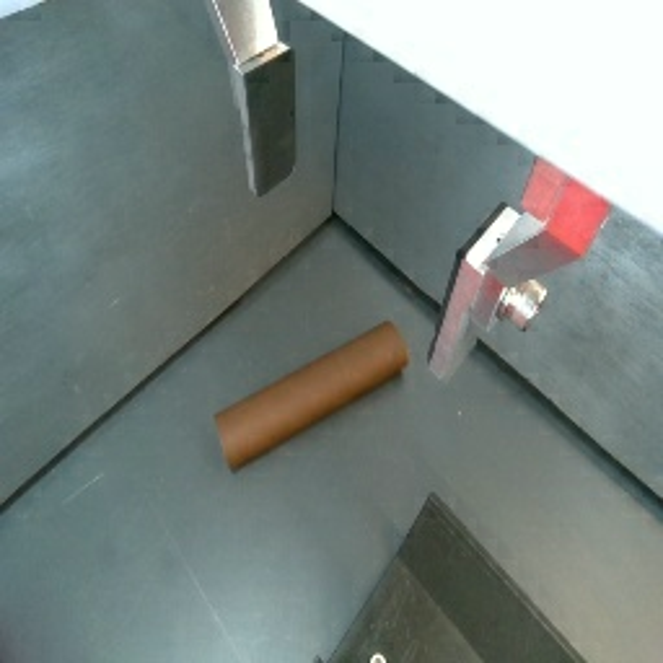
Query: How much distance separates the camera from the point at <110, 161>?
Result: 30.6 cm
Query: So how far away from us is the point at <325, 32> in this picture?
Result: 39.0 cm
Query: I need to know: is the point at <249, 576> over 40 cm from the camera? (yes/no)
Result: No
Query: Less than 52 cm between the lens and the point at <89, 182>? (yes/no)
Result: Yes
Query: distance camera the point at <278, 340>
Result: 35.0 cm
